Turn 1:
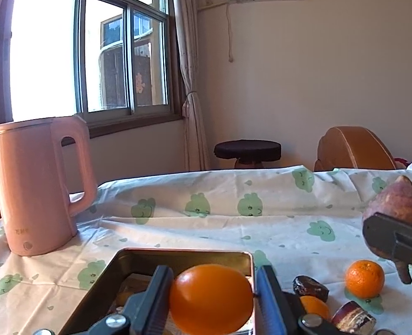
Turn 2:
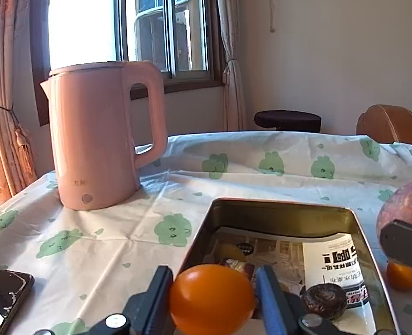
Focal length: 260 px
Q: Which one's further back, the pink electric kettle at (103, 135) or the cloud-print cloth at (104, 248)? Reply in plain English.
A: The pink electric kettle sits farther back.
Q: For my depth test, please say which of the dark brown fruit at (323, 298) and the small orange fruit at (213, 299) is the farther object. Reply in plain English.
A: The dark brown fruit, it's more distant.
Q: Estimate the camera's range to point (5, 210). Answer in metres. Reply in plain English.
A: Somewhere near 0.302 meters.
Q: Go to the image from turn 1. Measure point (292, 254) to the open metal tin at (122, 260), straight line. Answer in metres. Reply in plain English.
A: Roughly 0.212 meters.
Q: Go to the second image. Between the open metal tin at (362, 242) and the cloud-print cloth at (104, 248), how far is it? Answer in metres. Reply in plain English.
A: My estimate is 0.266 meters.
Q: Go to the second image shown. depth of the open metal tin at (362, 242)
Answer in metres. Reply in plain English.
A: I'd say 0.186 meters.
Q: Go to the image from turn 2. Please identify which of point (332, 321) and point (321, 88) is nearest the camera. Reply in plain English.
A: Pretty sure it's point (332, 321).
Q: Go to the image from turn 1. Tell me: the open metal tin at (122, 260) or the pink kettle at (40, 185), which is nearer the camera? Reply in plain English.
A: Looks like the open metal tin.
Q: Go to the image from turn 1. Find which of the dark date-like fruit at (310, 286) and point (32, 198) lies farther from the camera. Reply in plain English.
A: Point (32, 198), it's more distant.
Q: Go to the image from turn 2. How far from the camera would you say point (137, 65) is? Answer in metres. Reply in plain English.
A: About 0.348 meters.
